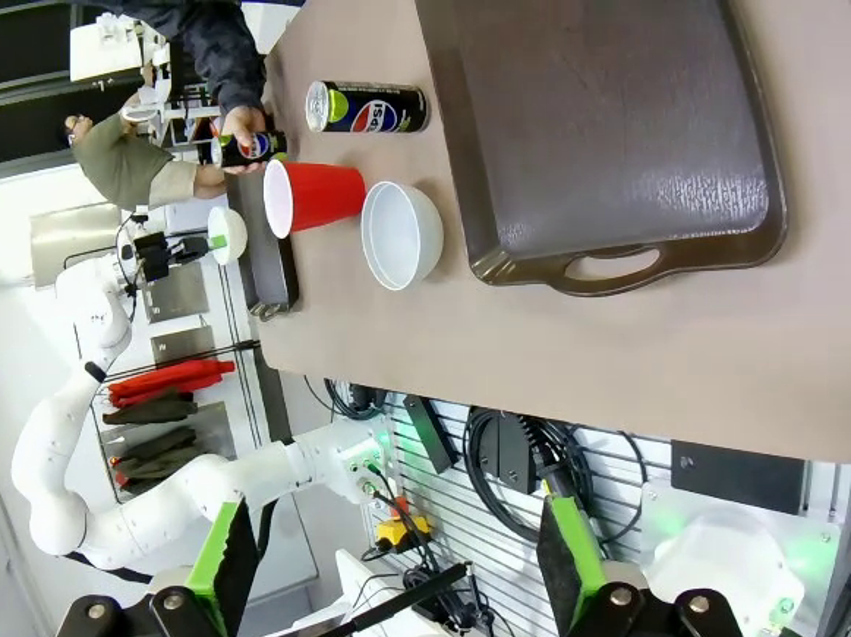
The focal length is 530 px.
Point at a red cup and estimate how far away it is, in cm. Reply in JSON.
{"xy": [317, 196], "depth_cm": 60.6}
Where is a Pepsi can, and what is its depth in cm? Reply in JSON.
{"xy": [369, 106], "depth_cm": 46.1}
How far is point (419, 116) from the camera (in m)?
0.50
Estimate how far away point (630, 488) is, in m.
0.57
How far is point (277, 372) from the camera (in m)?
4.41
